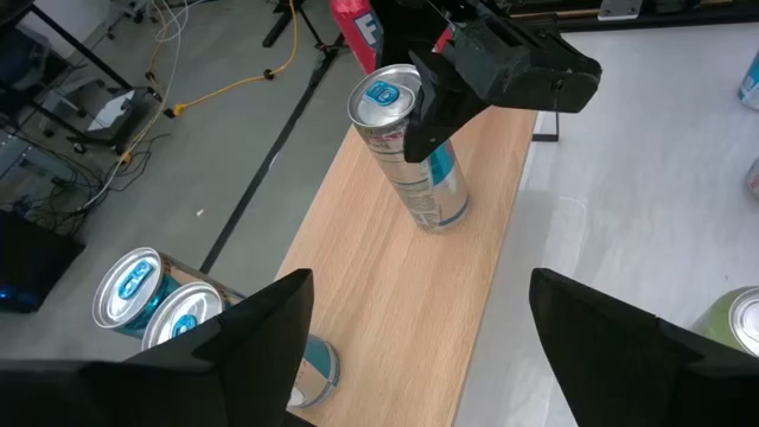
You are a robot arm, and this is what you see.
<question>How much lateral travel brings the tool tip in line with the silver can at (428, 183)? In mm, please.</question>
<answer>right 21 mm</answer>
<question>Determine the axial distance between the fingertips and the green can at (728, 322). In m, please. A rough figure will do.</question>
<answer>0.11 m</answer>
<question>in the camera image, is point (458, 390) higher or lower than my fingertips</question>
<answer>lower</answer>
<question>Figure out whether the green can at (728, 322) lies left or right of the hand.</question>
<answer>right</answer>
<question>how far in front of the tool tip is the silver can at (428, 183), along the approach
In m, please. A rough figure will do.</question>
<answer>0.16 m</answer>
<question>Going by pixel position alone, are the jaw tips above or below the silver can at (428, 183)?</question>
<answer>below</answer>
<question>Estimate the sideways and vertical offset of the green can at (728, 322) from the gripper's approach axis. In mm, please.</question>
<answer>right 211 mm and down 91 mm</answer>
